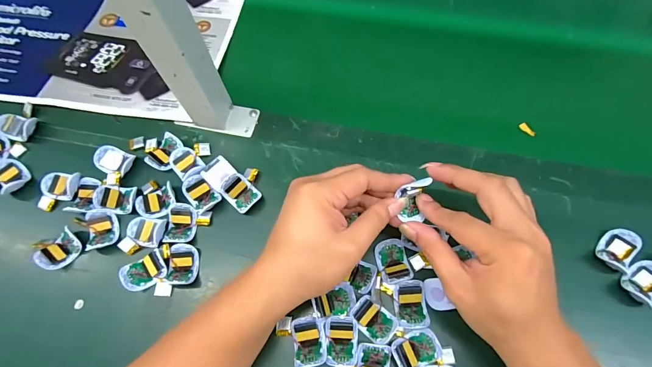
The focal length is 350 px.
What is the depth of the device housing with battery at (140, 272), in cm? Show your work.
Edges: (121, 285), (165, 261)
Real span ≈ 5.0 cm
Span in the image = √((165 − 121)² + (285 − 261)²) = 50 px
Distance from the camera = focal length × real span / span in the image = 350 × 5.0 / 50 = 35.0 cm
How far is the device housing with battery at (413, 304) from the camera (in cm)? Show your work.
Edges: (405, 281), (415, 328)
Real span ≈ 4.6 cm
Span in the image = √((415 − 405)² + (328 − 281)²) = 48 px
Distance from the camera = focal length × real span / span in the image = 350 × 4.6 / 48 = 33.5 cm
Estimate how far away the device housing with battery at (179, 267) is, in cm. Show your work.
Edges: (181, 243), (181, 285)
Real span ≈ 4.2 cm
Span in the image = 285 − 243 = 42 px
Distance from the camera = focal length × real span / span in the image = 350 × 4.2 / 42 = 35.0 cm
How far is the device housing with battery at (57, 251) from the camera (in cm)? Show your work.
Edges: (37, 265), (77, 237)
Real span ≈ 5.1 cm
Span in the image = √((77 − 37)² + (265 − 237)²) = 49 px
Distance from the camera = focal length × real span / span in the image = 350 × 5.1 / 49 = 36.4 cm
